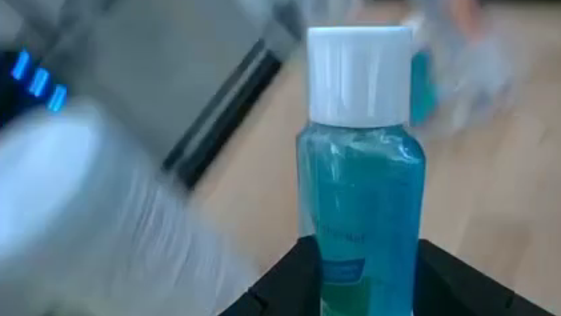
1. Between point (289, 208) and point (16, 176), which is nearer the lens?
Point (16, 176)
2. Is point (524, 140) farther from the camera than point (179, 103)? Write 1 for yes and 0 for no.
0
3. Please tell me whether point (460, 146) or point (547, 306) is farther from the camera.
Point (460, 146)
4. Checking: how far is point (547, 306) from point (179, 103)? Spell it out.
Two hundred three centimetres
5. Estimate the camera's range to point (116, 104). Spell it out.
Two hundred thirty-nine centimetres
